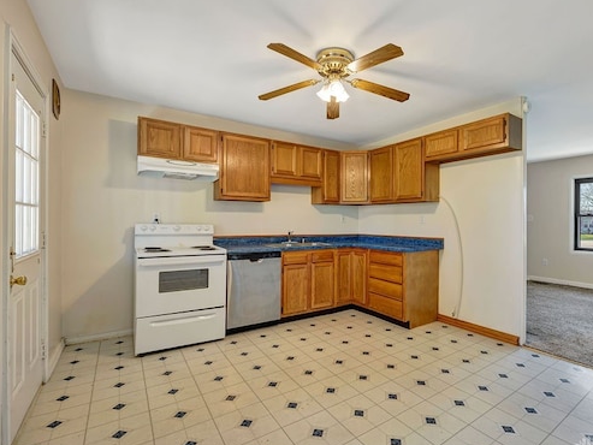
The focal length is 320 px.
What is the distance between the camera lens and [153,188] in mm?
3865

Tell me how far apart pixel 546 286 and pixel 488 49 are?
5.58 meters

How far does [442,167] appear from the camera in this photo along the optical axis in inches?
158

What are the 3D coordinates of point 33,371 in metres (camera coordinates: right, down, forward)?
(-1.84, 1.05, 2.49)

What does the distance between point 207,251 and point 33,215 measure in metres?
1.41

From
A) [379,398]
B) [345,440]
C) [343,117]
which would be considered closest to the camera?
[345,440]

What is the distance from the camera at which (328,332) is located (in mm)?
3701

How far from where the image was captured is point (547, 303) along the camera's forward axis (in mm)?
4609

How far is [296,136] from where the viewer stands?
4.81m

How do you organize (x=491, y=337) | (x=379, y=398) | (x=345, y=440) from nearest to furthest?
(x=345, y=440)
(x=379, y=398)
(x=491, y=337)

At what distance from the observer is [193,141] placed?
148 inches

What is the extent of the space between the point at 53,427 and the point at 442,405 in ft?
8.31

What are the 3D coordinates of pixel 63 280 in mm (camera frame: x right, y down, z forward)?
(-2331, 584, 3494)

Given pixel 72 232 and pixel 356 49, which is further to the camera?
pixel 72 232

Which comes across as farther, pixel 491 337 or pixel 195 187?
pixel 195 187

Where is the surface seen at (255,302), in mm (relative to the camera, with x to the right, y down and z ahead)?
(-452, 934, 3802)

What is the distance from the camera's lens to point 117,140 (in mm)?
3695

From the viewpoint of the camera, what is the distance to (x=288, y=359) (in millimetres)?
3038

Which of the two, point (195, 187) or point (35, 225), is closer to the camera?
point (35, 225)

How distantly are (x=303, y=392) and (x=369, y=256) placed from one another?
2258 millimetres

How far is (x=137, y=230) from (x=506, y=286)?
4.13 meters

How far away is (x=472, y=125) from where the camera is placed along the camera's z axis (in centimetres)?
329

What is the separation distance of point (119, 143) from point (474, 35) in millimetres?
3615
